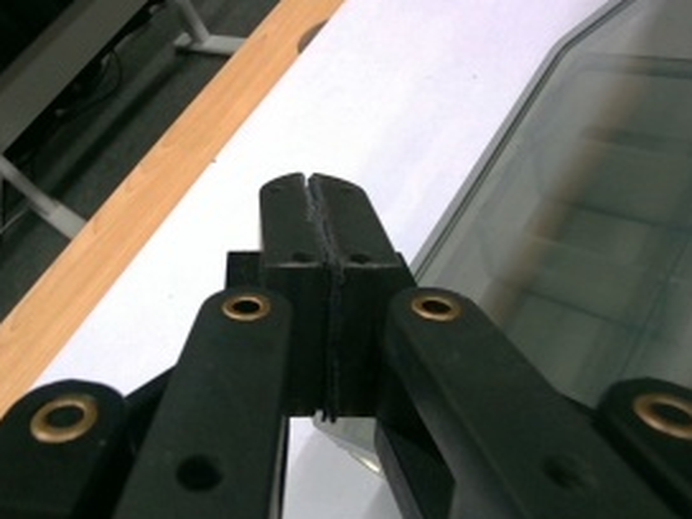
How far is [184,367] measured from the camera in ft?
0.211

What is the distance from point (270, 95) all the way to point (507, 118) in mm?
169

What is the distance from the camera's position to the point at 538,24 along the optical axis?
0.338 metres

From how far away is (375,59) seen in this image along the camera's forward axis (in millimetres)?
371

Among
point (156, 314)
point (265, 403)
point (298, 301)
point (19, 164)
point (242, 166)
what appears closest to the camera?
point (265, 403)

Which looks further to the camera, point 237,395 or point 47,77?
point 47,77

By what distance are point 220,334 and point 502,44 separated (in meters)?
0.319

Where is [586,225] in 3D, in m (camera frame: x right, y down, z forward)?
(0.100, -0.015, 0.248)

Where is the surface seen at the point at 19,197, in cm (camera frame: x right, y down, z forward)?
(-107.1, -20.3, 166.9)

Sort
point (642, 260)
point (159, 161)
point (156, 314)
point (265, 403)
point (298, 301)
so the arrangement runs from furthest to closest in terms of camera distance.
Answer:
point (159, 161) > point (156, 314) > point (642, 260) > point (298, 301) > point (265, 403)

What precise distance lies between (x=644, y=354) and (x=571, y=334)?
0.080 ft

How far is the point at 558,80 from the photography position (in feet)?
0.988

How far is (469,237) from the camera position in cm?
26.5

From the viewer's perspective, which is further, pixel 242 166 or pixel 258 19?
pixel 258 19

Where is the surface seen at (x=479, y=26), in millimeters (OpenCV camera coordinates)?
(82, -146, 354)

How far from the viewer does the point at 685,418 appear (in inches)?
2.63

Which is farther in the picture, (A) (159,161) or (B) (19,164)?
(B) (19,164)

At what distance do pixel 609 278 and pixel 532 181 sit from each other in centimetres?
6.0

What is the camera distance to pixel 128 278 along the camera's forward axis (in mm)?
331

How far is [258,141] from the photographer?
364 millimetres

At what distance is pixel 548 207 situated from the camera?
0.260 m

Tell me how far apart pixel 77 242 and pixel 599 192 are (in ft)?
1.140

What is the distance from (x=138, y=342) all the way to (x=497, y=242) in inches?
7.71
